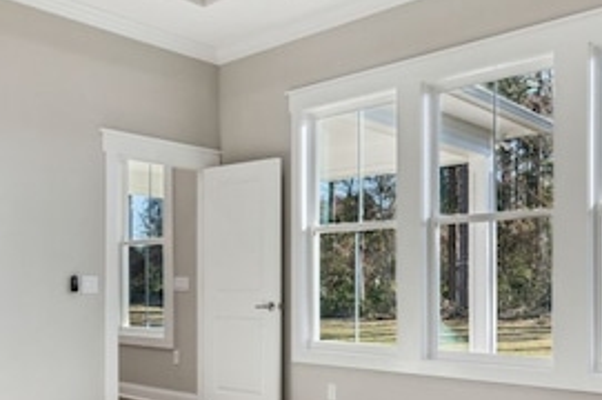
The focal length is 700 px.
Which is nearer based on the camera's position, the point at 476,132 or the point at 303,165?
the point at 476,132

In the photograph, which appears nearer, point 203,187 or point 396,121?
point 396,121

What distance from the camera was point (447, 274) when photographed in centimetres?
442

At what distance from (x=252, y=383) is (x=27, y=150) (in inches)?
88.9

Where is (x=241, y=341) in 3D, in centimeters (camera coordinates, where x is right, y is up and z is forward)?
(-46, -110, 538)

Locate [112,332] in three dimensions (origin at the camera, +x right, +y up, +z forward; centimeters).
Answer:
(-134, -96, 506)

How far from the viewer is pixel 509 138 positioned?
419cm

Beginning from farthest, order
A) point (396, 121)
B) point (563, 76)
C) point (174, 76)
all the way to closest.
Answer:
1. point (174, 76)
2. point (396, 121)
3. point (563, 76)

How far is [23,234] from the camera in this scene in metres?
4.68

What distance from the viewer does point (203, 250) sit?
5.78 m

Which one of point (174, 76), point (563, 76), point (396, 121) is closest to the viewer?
point (563, 76)

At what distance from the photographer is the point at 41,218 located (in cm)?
478

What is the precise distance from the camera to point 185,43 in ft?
18.7

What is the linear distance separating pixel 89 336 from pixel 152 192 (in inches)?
98.9

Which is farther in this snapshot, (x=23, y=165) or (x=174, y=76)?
(x=174, y=76)

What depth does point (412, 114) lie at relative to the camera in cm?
457

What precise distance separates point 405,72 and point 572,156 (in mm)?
1314

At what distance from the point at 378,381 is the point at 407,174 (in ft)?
4.56

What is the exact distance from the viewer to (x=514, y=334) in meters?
4.02

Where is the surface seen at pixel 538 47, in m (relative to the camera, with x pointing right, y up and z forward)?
(1.35, 0.85, 3.97)

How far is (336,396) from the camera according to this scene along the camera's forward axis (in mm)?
4812

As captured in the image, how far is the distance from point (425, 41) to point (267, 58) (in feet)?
4.83

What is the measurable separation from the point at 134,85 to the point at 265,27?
106 centimetres
